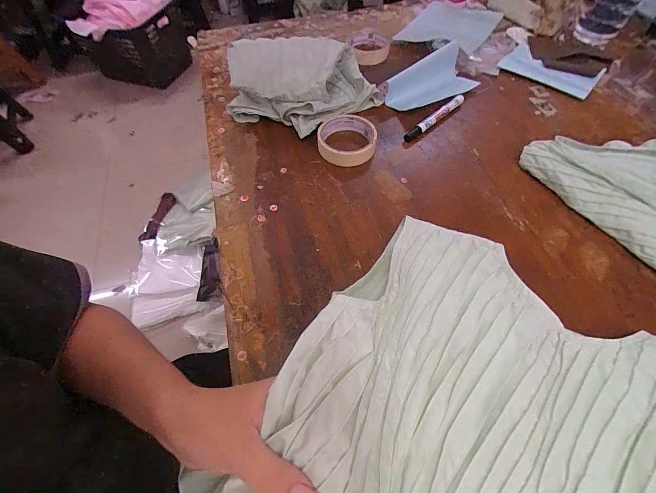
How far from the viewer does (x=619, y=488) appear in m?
0.257

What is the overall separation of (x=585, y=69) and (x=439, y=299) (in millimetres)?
547

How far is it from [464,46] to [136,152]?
65.11 inches

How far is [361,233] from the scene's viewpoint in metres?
0.406

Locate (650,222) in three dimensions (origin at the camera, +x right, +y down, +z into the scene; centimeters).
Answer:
(38.1, -2.8, 37.0)

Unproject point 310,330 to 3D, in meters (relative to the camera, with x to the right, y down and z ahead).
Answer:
(-0.013, 0.061, 0.229)

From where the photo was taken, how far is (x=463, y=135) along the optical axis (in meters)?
0.496

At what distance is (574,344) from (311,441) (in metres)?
0.286

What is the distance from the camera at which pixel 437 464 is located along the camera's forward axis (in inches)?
10.15

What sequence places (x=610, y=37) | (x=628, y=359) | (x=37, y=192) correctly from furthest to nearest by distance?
1. (x=37, y=192)
2. (x=610, y=37)
3. (x=628, y=359)

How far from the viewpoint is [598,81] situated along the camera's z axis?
0.553m

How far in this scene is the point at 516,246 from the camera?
402 millimetres

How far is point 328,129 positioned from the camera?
19.53 inches

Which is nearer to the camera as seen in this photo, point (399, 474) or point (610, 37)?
point (399, 474)

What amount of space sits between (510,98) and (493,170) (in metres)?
0.185

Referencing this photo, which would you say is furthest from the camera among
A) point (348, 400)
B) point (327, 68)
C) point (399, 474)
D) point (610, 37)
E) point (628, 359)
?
point (610, 37)

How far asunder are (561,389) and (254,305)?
1.042 ft

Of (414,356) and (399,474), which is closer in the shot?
(399,474)

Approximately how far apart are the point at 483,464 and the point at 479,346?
0.325ft

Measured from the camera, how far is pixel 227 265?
1.253 feet

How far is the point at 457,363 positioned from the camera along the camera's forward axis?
1.013ft

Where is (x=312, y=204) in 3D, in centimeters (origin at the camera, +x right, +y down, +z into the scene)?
(-2.2, -5.8, 43.7)

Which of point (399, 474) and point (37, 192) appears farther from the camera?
point (37, 192)
